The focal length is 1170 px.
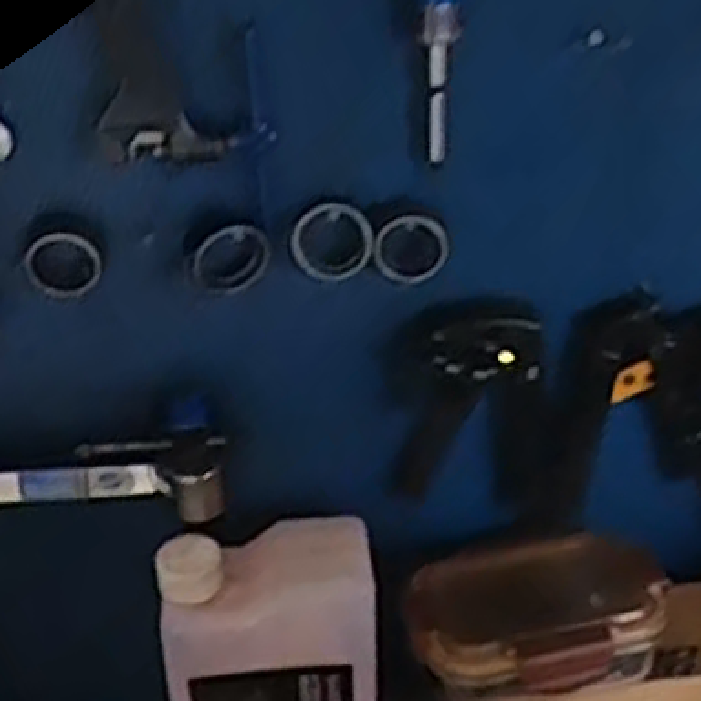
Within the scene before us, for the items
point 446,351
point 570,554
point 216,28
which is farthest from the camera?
point 570,554

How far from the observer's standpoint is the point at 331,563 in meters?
0.674

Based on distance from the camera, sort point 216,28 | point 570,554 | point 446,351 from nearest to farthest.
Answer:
point 216,28 → point 446,351 → point 570,554

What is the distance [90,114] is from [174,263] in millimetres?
86

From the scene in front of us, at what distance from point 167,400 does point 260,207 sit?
0.119 metres

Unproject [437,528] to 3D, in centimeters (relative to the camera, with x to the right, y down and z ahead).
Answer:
(5.5, 11.3, 74.8)

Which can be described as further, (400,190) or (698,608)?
(698,608)

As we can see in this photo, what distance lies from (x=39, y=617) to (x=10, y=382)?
0.577 ft

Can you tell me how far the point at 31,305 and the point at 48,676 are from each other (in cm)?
26.7

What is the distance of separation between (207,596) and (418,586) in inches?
4.85

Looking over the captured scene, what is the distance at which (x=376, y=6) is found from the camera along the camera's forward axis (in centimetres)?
56.3

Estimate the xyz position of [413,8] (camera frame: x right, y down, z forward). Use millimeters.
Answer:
(30, -162, 559)

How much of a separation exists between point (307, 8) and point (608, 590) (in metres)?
0.374

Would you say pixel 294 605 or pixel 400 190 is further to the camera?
pixel 294 605

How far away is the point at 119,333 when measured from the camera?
0.625 m

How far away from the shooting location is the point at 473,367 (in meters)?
0.634

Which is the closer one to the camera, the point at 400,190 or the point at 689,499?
the point at 400,190

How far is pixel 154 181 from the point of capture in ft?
1.949

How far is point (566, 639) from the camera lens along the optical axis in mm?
650

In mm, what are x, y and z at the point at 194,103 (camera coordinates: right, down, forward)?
(-76, -120, 573)

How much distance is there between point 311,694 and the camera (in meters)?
0.693

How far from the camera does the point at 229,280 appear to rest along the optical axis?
2.011 ft

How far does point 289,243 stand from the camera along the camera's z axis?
610 millimetres
